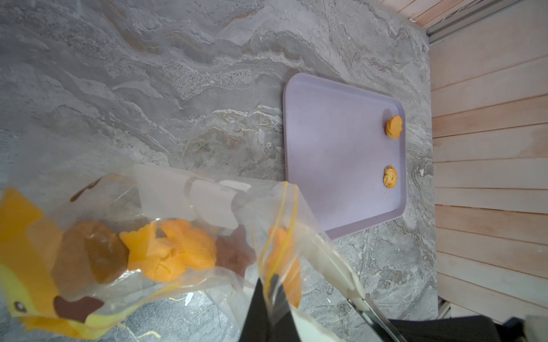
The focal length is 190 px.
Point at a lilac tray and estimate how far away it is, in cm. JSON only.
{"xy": [341, 148], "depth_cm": 30.8}
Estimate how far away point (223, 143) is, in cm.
21.0
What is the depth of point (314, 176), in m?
0.279
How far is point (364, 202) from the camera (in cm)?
34.2
